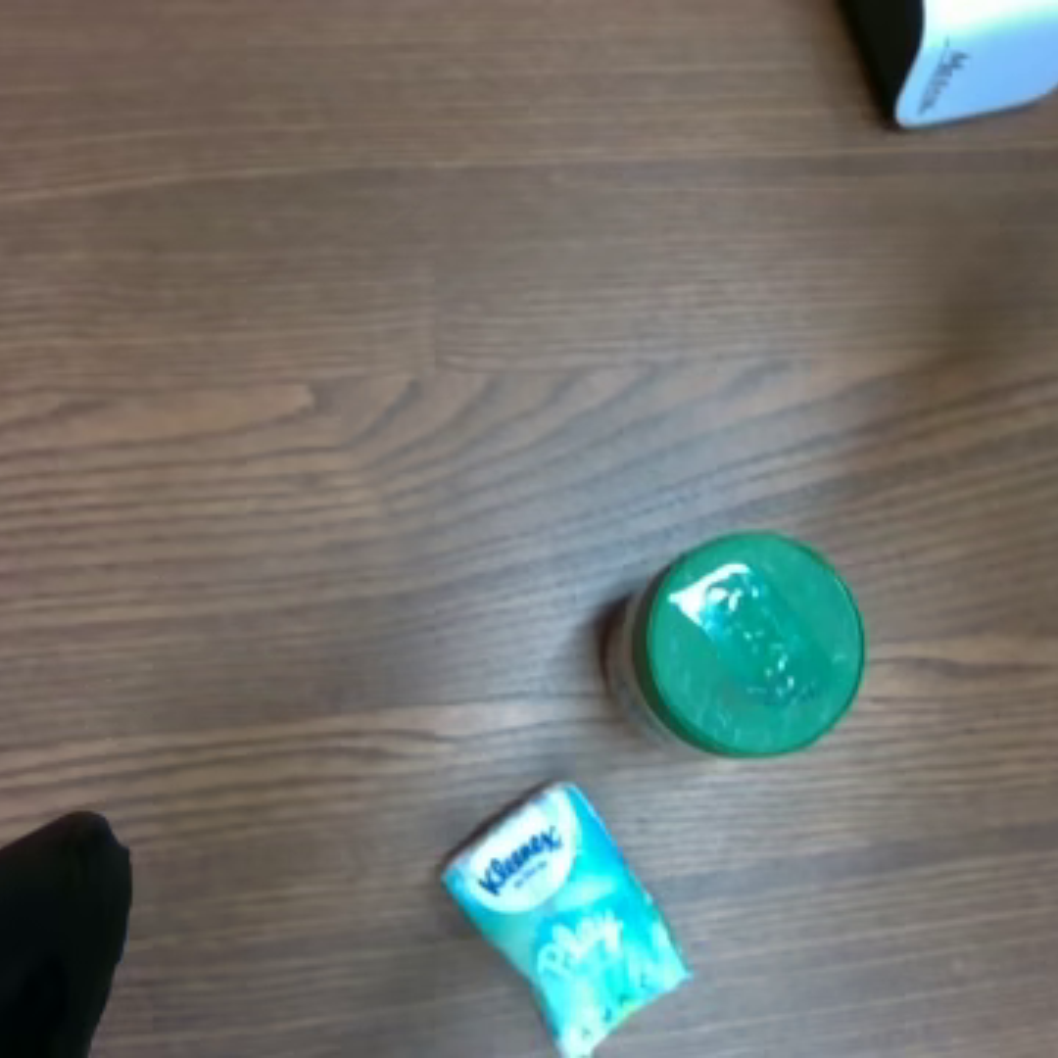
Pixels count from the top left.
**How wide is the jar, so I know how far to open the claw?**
6.9 cm

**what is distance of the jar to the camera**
27.1 cm

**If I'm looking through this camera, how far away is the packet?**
30.2 cm

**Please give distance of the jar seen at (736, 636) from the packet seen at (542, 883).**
10.5 cm

